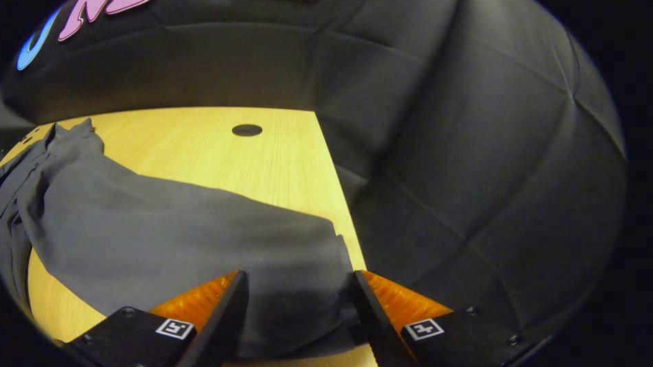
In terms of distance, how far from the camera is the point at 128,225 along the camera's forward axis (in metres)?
0.138

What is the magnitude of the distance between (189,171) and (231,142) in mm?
93

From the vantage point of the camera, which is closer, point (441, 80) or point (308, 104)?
point (441, 80)

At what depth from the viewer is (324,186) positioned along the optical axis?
24.6 centimetres

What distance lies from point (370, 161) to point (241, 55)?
38.8 centimetres

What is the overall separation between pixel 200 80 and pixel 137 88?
0.573 ft

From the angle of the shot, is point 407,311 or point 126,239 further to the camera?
point 126,239

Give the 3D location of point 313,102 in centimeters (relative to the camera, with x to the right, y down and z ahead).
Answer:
(-2.5, -20.5, 45.9)

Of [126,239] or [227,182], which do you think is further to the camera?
[227,182]

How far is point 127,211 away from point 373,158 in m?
0.479

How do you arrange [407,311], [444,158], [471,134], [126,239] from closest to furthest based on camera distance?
[407,311]
[126,239]
[471,134]
[444,158]

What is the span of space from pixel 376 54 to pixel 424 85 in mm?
119

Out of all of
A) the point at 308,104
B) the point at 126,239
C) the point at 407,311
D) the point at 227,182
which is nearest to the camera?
the point at 407,311

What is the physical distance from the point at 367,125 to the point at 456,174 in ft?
0.736

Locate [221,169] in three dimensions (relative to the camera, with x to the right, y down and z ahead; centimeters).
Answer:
(-12.2, -1.8, 23.5)

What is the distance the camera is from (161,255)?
130 mm

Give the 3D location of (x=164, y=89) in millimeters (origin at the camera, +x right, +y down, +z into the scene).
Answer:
(-356, -244, 351)

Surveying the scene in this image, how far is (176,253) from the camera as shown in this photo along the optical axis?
13.7 centimetres

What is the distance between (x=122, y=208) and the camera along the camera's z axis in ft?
0.491

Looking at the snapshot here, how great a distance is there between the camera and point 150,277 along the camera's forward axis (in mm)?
111

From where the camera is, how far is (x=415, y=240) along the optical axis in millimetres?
417

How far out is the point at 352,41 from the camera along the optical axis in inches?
13.59

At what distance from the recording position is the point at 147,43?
0.238 meters
